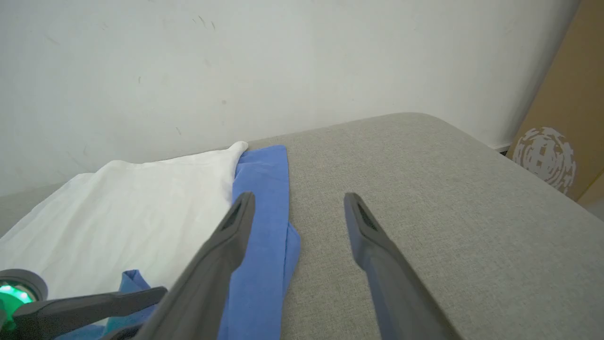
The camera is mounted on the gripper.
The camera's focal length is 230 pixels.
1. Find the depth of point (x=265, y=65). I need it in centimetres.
50.5 centimetres.
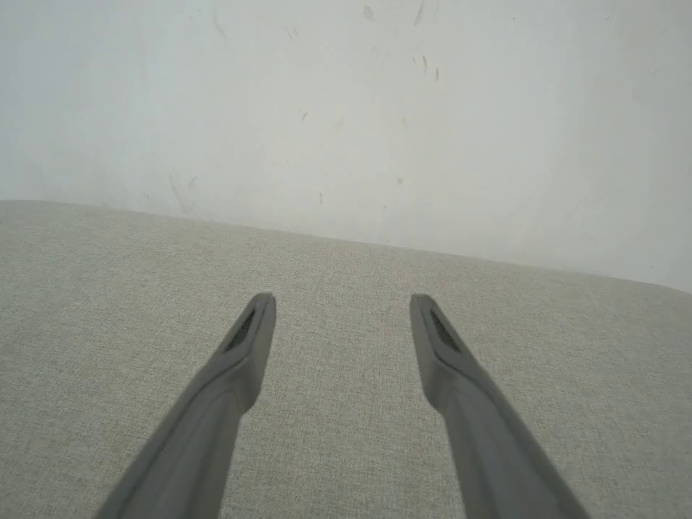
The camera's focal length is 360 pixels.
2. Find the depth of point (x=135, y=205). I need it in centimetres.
67.4 centimetres.
